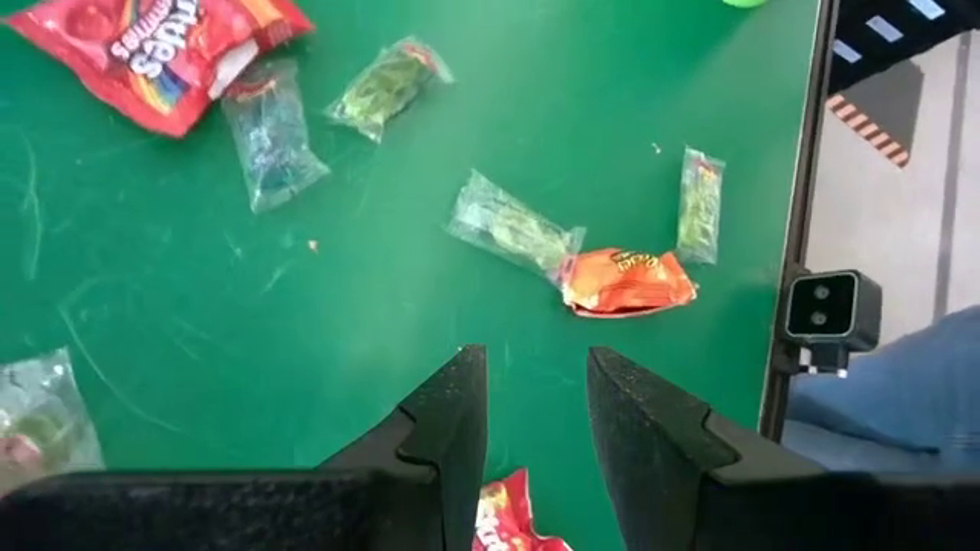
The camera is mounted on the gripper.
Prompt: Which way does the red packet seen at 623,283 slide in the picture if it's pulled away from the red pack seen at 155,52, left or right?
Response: right

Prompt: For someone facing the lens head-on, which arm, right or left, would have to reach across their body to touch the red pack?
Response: left

